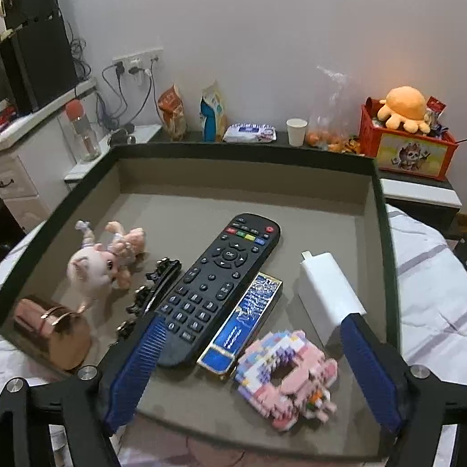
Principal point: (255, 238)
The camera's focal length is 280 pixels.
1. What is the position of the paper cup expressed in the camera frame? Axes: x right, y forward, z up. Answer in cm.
(15.6, 91.5, 42.1)
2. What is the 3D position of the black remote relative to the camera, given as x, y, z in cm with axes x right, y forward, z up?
(-3.2, 19.0, -3.5)
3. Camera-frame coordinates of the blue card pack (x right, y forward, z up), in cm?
(0.1, 18.2, -4.3)
